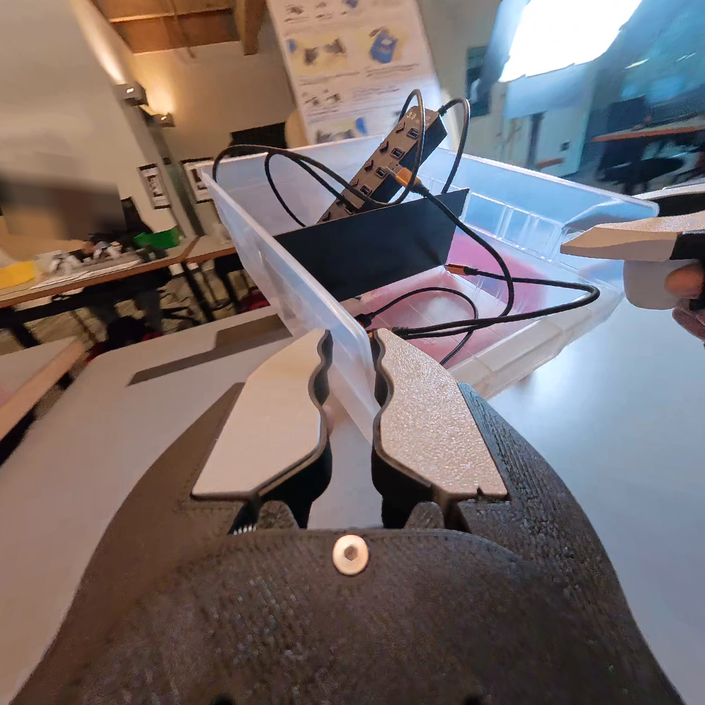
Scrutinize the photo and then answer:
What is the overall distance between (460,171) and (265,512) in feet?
1.053

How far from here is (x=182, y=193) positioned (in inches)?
194.59

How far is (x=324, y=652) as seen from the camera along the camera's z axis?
40 mm

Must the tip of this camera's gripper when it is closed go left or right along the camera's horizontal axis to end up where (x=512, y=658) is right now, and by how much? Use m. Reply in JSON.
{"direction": "right", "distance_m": 0.022}

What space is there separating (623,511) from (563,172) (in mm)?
6332

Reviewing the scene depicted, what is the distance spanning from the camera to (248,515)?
0.062m

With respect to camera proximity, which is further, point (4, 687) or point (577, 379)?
point (577, 379)

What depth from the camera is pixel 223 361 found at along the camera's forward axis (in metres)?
0.536

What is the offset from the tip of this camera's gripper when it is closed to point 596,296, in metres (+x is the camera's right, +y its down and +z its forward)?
(0.150, -0.025, 0.037)

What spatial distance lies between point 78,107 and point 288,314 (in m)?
4.916

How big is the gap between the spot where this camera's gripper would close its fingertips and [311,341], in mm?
34

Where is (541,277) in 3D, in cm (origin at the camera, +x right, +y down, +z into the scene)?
(15.6, -6.2, 24.5)

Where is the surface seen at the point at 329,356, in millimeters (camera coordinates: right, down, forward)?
(-9, 2, 121)

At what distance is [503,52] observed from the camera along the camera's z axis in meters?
0.605

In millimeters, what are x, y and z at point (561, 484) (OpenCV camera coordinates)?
(46, 29, 65)

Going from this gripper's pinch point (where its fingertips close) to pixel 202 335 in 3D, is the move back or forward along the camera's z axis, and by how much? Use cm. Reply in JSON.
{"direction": "forward", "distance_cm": 50.7}

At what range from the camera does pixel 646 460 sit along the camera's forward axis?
256 mm

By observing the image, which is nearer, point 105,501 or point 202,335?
point 105,501

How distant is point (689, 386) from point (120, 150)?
16.333 ft

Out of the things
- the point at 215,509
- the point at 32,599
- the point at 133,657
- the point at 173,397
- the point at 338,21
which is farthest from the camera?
the point at 338,21

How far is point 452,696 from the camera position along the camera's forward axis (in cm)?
3.7

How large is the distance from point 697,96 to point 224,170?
18.354ft

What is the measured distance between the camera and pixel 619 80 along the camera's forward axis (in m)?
3.832

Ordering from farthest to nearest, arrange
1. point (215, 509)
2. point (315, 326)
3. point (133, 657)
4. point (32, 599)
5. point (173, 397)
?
point (173, 397) → point (32, 599) → point (315, 326) → point (215, 509) → point (133, 657)

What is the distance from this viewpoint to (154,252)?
1.590 m

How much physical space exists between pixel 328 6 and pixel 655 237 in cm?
72.8

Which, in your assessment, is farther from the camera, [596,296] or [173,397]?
[173,397]
